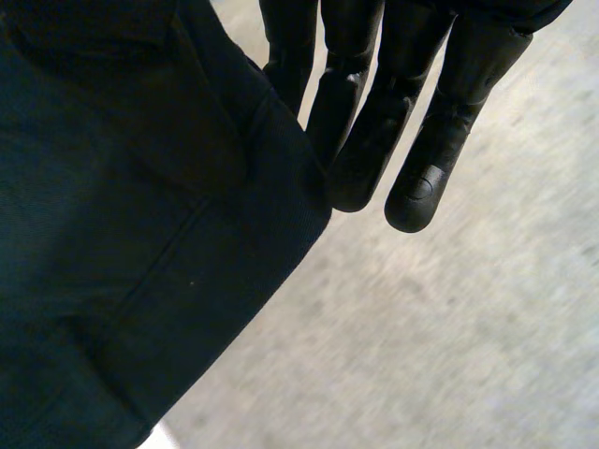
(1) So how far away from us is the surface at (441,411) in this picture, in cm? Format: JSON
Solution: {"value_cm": 66.8}
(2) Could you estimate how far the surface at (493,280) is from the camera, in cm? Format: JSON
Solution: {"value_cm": 69.2}
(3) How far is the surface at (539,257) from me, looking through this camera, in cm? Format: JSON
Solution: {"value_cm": 68.1}
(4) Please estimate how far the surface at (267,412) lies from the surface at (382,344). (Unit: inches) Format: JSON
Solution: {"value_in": 10.3}
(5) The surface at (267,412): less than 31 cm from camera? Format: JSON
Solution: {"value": false}
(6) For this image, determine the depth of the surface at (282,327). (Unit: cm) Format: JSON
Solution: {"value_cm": 75.1}
